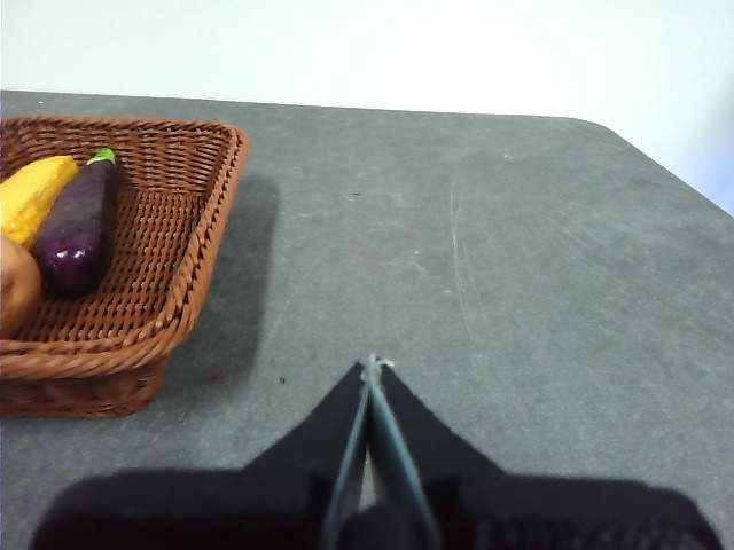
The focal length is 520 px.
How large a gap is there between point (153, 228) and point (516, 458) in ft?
0.979

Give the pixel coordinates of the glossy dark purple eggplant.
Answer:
[76, 227]

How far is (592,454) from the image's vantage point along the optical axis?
263 mm

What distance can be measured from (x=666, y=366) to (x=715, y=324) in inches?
2.87

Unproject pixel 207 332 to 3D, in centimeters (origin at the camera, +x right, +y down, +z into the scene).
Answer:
(-10.2, 3.6, 31.1)

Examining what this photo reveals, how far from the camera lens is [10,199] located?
1.065ft

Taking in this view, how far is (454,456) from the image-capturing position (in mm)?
84

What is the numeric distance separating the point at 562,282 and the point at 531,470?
17.9 centimetres

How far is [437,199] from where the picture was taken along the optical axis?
495 millimetres

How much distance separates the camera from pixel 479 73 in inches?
27.34

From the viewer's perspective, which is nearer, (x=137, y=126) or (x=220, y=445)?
(x=220, y=445)

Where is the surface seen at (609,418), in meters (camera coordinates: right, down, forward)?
(0.127, 0.079, 0.283)

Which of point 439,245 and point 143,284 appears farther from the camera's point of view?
point 439,245

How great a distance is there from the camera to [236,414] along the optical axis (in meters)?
0.264

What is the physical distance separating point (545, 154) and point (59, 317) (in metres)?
0.541

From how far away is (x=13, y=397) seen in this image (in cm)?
23.2

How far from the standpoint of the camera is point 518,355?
0.319 m

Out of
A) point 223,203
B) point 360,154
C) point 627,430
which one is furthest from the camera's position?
point 360,154
